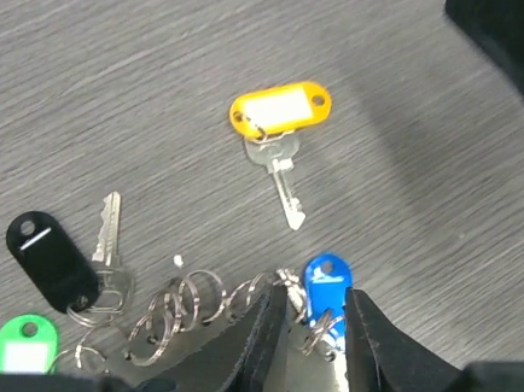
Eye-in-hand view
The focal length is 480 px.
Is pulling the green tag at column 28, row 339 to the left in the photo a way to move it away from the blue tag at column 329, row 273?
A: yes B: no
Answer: A: yes
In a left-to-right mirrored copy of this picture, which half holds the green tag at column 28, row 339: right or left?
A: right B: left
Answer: A: right
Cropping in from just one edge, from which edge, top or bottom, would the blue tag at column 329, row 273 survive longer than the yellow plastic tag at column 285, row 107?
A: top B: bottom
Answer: A: top
